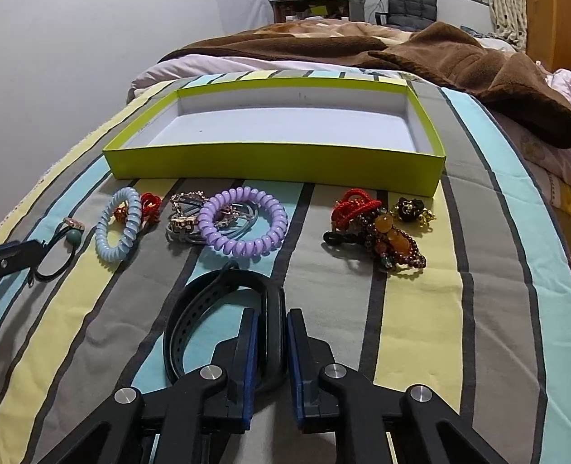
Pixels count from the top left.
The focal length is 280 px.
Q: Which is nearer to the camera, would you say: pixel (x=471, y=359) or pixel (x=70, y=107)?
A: pixel (x=471, y=359)
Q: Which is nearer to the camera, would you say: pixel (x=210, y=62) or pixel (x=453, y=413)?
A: pixel (x=453, y=413)
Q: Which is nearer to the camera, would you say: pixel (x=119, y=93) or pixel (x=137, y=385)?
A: pixel (x=137, y=385)
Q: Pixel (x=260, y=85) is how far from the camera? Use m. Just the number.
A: 0.29
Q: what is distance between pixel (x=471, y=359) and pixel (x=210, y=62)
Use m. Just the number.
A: 0.76
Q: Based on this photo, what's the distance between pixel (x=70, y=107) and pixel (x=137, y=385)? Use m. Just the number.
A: 1.38
